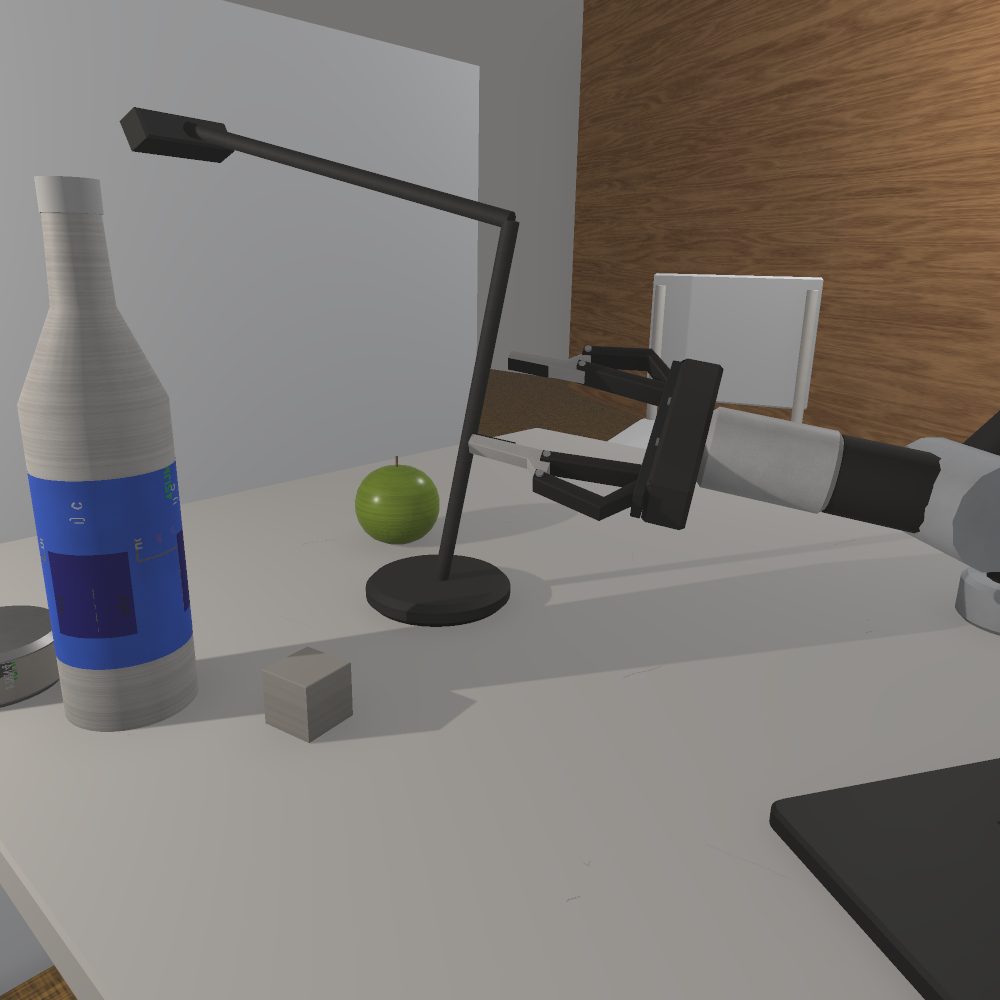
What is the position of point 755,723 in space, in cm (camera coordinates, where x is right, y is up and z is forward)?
(15.4, -13.5, 48.8)

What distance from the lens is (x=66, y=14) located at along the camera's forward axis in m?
0.839

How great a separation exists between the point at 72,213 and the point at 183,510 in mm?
497

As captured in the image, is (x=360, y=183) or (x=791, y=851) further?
(x=360, y=183)

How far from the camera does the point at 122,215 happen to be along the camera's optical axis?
0.920m

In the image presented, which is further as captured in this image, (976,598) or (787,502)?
(976,598)

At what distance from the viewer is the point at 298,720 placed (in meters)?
0.460

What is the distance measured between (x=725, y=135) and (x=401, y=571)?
375.5 cm

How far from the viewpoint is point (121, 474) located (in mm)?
432

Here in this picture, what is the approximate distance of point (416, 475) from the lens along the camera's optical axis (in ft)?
2.481

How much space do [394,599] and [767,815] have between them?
1.005 feet

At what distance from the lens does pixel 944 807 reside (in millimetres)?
398

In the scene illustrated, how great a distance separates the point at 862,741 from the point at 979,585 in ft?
0.734

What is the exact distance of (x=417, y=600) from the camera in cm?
60.9

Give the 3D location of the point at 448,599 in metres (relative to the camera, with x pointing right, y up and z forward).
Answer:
(-0.039, -0.075, 0.612)

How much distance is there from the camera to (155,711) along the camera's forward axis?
0.475m

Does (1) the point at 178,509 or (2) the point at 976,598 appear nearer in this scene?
(1) the point at 178,509

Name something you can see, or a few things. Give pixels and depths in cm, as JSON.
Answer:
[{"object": "bottle", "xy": [103, 486], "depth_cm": 42.9}]
